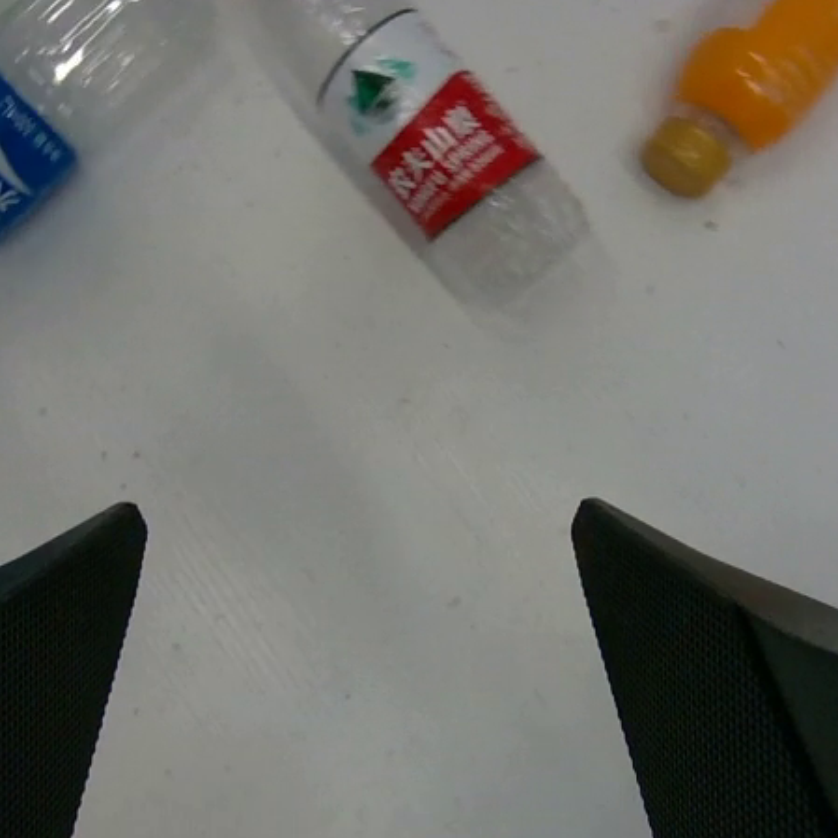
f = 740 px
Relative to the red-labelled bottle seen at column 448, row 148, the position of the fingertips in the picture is lower.
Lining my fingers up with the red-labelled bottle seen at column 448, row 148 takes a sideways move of 36 millimetres to the right.
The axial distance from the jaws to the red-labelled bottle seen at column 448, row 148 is 198 millimetres.
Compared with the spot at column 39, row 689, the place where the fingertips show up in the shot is higher.
